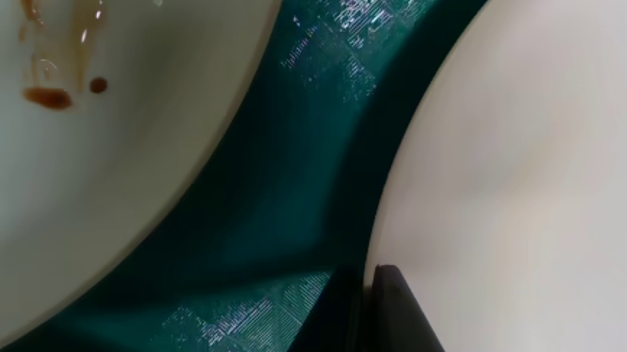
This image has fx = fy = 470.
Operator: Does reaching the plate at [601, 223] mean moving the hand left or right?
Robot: Looks like right.
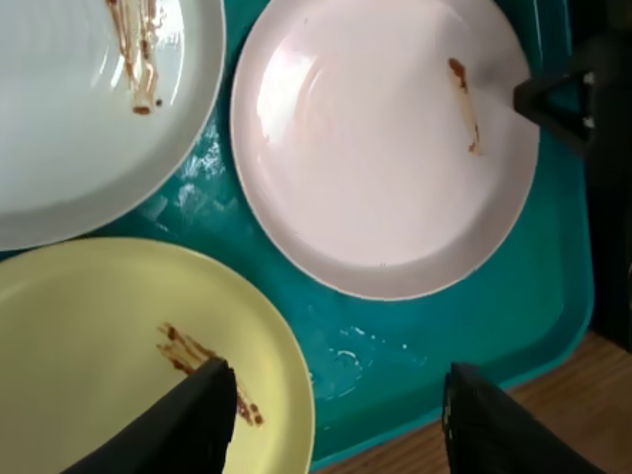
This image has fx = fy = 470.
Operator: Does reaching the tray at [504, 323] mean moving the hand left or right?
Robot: Looks like right.
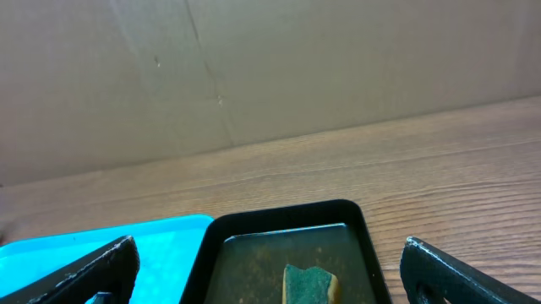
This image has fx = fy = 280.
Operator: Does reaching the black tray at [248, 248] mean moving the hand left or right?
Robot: Looks like left.
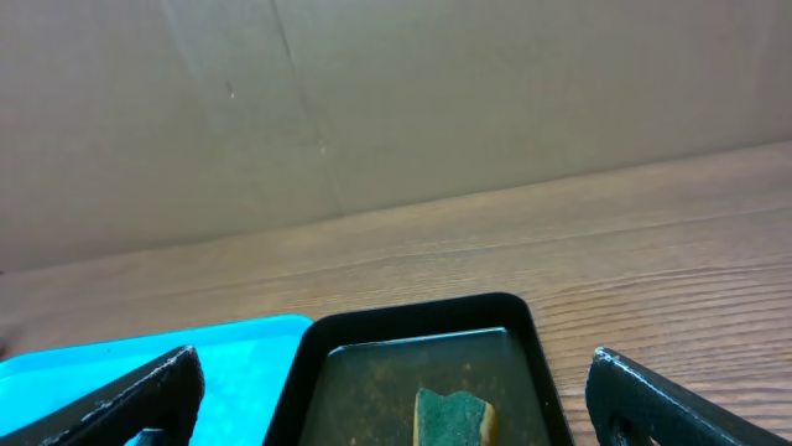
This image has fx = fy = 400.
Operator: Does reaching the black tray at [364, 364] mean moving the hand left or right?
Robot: Looks like left.
